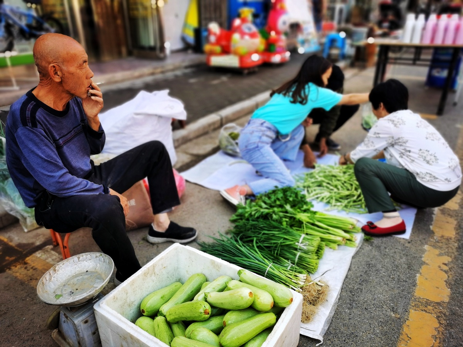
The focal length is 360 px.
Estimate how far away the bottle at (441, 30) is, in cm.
375.4
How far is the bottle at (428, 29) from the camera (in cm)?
375.4
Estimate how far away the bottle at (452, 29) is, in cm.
375.4
